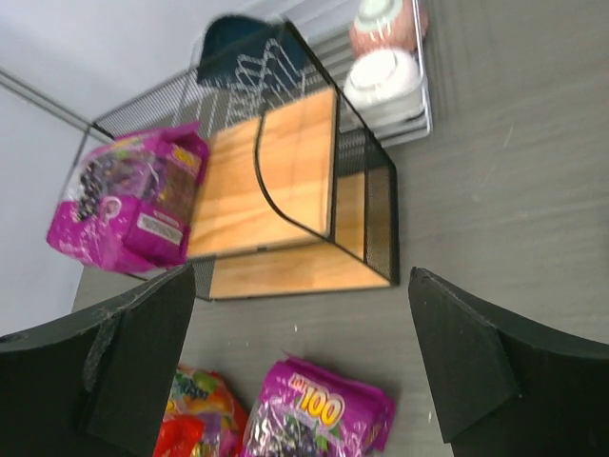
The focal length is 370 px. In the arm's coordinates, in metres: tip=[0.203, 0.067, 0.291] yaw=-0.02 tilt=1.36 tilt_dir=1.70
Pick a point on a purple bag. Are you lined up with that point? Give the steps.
Purple bag: at (121, 219)
Spot straight below the gripper: (462, 350)
Error right in the picture ≈ -0.225 m
Error up in the picture ≈ 0.102 m
Picture right, in the arm's axes = (cos(yaw), sin(yaw)) = (cos(-0.02), sin(-0.02)) = (1.000, -0.020)
Picture up, in the arm's axes = (-sin(yaw), cos(yaw)) = (0.020, 1.000)
Move = error right × picture right + error up × picture up = -0.225 × (1.000, -0.020) + 0.102 × (0.020, 1.000) = (-0.223, 0.106) m
Goal = tip + move = (0.203, 0.067) + (-0.223, 0.106) = (-0.020, 0.173) m
Distance to move = √((-0.223)² + 0.106²) = 0.247 m
Lined up (within 0.02 m)? 0.247 ≥ 0.02, so no
